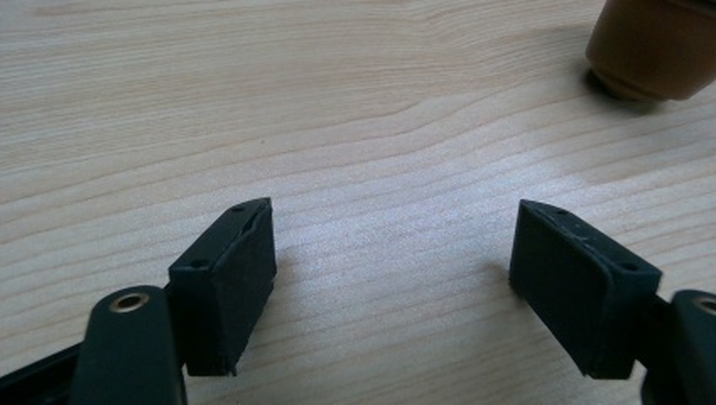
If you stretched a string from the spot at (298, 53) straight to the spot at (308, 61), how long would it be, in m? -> 0.007
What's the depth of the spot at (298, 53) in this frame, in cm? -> 15.4
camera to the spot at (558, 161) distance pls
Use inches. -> 5.0
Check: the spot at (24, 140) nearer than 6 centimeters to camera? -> No.
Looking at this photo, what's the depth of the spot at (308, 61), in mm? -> 152
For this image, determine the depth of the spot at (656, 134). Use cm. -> 13.4
